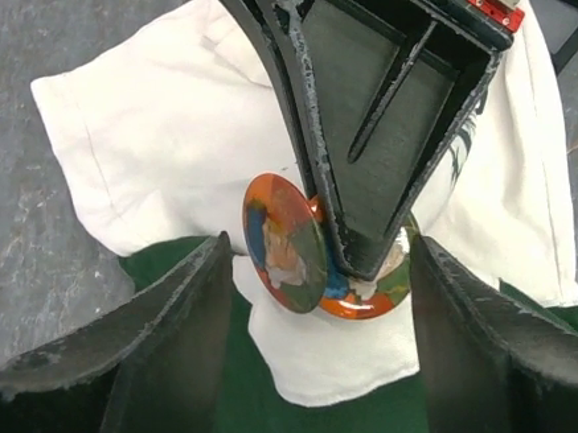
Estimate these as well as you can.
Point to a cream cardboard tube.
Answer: no cream cardboard tube visible
